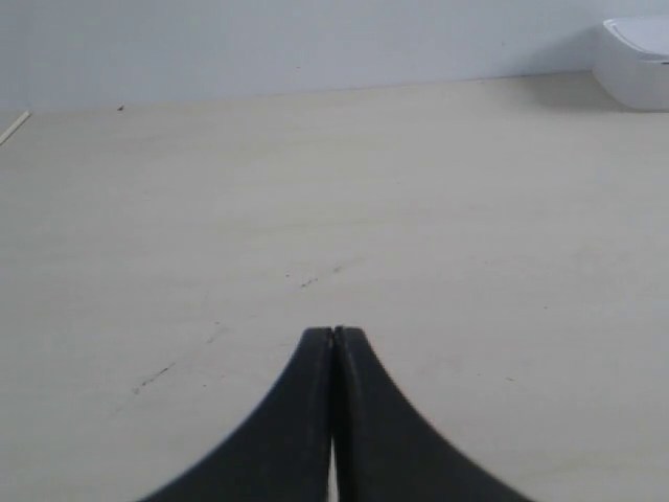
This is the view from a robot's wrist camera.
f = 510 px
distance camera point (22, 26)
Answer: The camera is 0.607 m from point (22, 26).
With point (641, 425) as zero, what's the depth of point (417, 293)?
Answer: By about 0.089 m.
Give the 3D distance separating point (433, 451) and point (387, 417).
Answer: Just about 0.010 m.
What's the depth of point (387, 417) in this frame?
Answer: 0.079 m from the camera.
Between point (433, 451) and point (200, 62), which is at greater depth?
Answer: Point (200, 62) is farther.
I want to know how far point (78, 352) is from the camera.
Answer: I'd estimate 0.343 m.
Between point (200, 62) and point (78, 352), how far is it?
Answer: Roughly 0.413 m.
